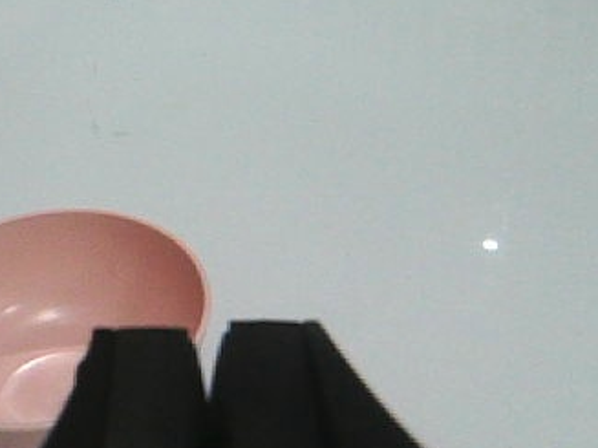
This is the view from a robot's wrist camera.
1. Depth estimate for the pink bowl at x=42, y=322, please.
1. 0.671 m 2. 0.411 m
2.
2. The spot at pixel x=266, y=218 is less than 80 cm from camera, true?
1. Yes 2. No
1.
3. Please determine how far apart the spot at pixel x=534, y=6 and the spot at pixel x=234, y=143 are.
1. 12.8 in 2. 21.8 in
1.
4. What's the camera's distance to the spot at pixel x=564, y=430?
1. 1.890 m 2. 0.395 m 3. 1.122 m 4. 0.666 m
2.
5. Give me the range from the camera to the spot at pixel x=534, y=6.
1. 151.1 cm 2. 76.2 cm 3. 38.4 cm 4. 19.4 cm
2.
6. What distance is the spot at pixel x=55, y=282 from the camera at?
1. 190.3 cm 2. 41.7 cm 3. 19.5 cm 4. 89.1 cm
2.
